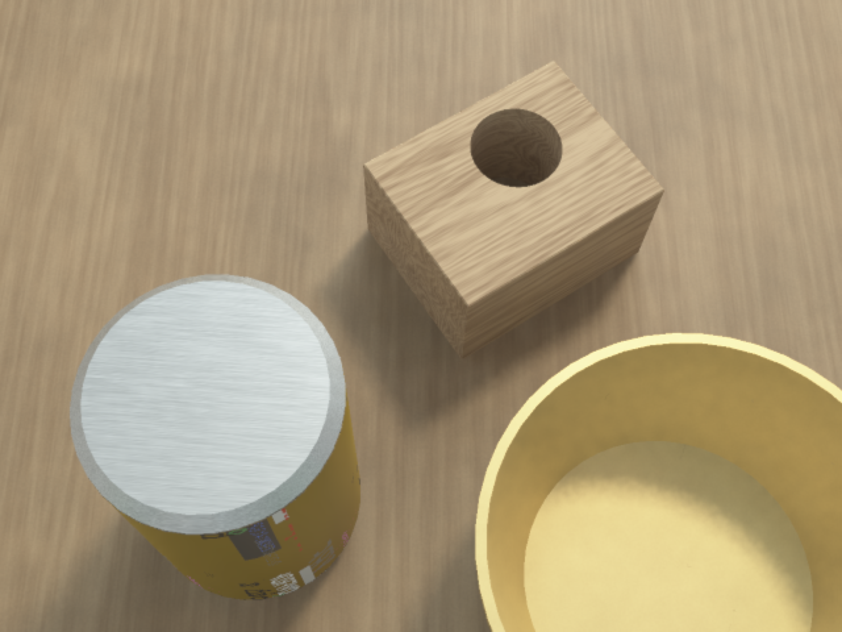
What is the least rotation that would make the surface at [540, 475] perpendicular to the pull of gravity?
64 degrees

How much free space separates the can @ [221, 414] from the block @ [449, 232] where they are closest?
5.4cm

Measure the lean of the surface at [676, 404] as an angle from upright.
23 degrees

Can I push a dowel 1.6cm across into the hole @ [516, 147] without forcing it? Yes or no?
yes

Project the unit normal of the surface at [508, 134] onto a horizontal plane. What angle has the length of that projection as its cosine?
0 degrees

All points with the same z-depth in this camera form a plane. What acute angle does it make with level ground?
24 degrees

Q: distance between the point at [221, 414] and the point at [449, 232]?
12.5cm

